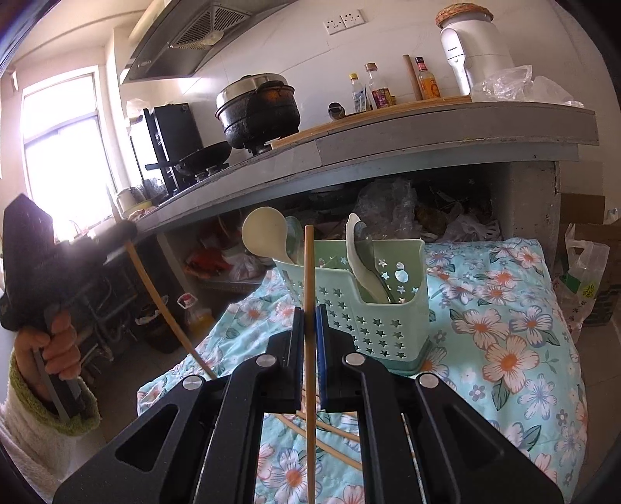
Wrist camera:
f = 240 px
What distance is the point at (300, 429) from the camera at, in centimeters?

Depth: 21.2 cm.

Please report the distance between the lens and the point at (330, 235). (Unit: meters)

Roughly 0.873 m.

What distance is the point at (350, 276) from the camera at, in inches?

The point at (350, 276) sits about 8.3 in away.

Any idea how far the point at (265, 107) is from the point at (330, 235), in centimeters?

Approximately 50.1 cm.

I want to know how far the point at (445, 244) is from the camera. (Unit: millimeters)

It's roughly 459 mm from the lens.

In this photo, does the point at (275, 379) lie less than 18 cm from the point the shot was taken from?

Yes

